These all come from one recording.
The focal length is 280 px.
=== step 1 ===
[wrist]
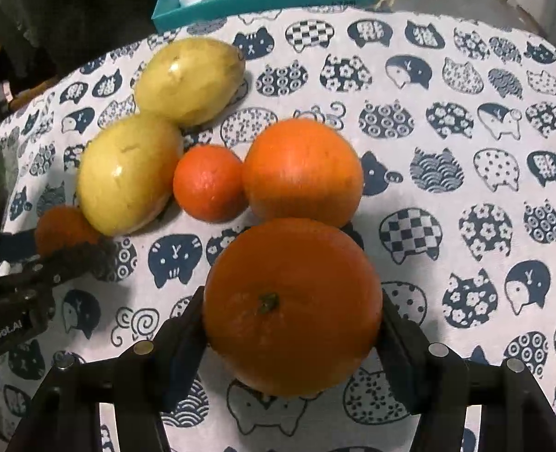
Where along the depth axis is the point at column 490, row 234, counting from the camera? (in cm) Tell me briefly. I'd estimate 14.4 centimeters.
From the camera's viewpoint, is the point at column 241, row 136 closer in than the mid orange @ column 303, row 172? No.
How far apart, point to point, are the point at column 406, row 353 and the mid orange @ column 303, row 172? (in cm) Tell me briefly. About 8.6 centimeters apart.
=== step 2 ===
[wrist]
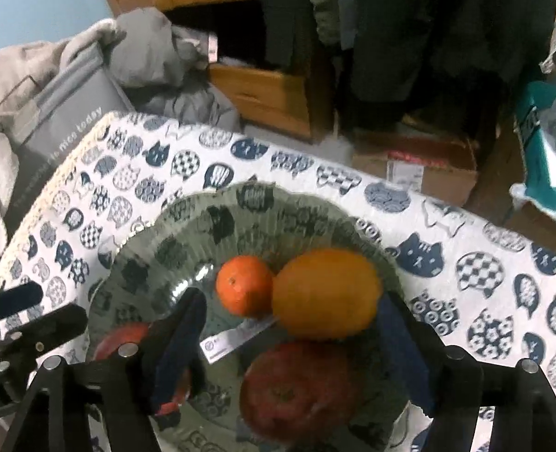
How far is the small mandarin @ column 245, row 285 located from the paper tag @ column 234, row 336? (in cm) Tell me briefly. roughly 5.3 centimeters
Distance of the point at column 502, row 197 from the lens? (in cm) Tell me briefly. Somewhere near 33.9 centimeters.
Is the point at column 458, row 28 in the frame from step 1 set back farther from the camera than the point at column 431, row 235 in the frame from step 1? Yes.
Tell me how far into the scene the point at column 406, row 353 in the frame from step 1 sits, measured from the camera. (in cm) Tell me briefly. Its depth is about 6.9 centimeters.
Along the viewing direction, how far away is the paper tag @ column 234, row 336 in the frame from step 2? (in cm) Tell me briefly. Somewhere near 21.4 centimeters.
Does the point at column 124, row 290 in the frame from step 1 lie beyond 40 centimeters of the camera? No.
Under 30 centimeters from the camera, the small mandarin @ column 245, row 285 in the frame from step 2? Yes.
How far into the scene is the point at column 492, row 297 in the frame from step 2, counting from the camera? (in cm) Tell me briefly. Maybe 16.2 centimeters.
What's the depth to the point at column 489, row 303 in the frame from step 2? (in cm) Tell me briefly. 16.2 centimeters or so.
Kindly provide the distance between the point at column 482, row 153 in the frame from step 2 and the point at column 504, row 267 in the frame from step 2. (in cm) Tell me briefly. Close to 43.9 centimeters.
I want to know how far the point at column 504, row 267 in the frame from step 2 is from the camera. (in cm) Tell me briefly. 16.7 centimeters or so.
